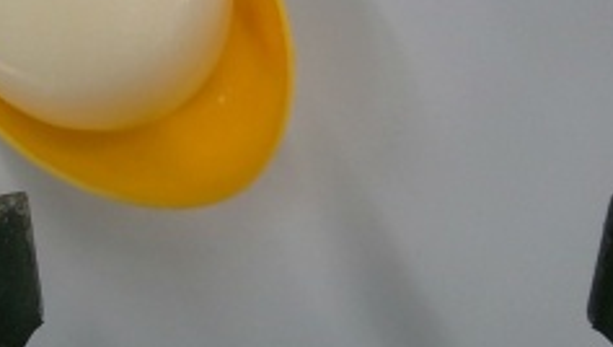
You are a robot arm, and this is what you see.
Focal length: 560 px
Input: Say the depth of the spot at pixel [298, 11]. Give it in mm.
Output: 178
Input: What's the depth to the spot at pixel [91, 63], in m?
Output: 0.113
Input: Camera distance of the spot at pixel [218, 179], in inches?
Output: 5.2
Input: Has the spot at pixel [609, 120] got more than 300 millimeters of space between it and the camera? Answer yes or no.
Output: no
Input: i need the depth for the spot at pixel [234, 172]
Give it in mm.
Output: 133
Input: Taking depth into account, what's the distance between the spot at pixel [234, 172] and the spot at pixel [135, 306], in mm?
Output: 62
